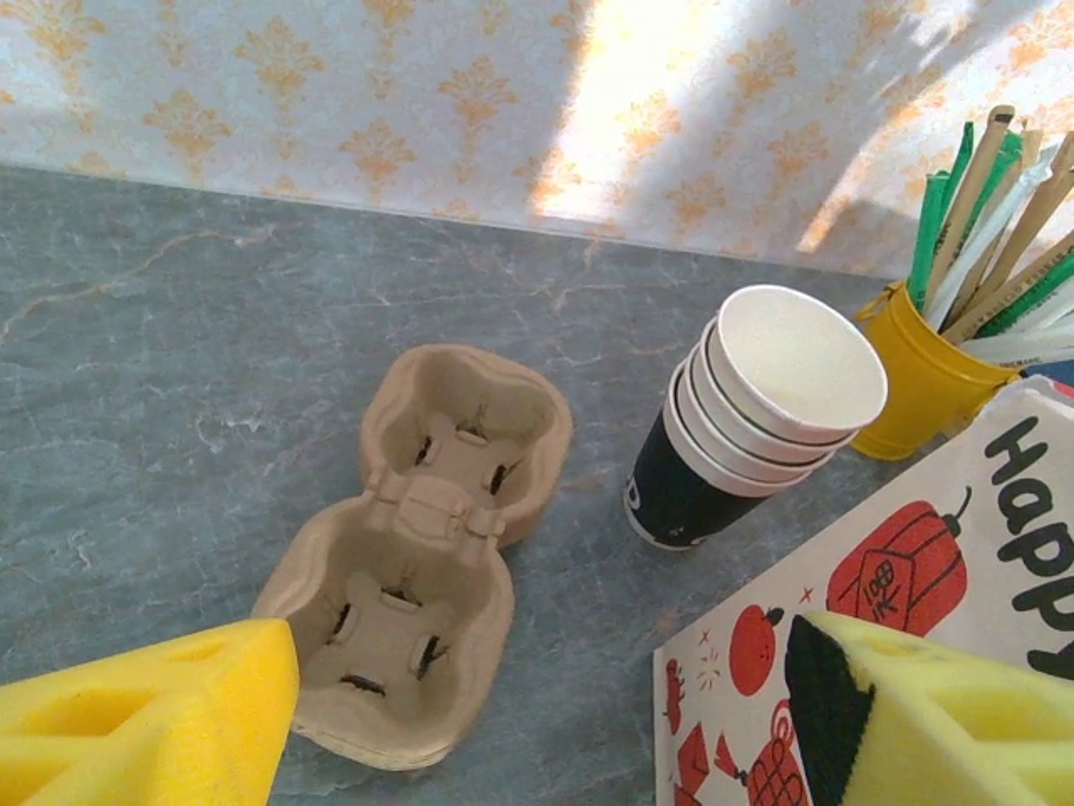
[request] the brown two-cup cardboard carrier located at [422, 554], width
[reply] approx. 0.096 m
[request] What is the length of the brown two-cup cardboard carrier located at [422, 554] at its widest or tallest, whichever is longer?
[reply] approx. 0.214 m
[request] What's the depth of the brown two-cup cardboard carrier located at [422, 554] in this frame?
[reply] approx. 0.314 m
